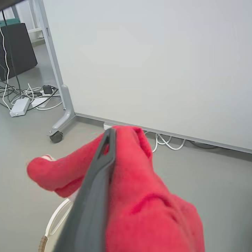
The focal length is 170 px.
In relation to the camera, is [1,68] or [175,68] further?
[1,68]

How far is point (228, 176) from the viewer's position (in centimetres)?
68.0

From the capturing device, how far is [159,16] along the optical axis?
53.9 cm

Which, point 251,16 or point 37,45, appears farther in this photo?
point 37,45

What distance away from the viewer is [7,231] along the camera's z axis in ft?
1.743

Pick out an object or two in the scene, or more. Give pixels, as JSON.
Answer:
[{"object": "cloth", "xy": [147, 203]}]

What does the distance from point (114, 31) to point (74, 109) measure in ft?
1.593

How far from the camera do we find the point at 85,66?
29.56 inches

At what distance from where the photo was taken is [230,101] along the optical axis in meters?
0.605

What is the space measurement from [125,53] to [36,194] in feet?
2.101

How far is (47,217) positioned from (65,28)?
2.376ft

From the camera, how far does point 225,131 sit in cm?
67.7

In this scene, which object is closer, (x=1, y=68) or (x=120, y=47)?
(x=120, y=47)

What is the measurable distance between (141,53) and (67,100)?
1.582 feet

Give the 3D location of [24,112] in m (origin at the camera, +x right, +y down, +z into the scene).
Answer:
(-0.683, -0.094, 1.118)

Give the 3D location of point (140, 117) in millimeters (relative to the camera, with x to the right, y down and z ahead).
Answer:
(67, -38, 800)

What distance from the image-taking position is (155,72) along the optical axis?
64.8 cm

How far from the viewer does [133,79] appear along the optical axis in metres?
0.700
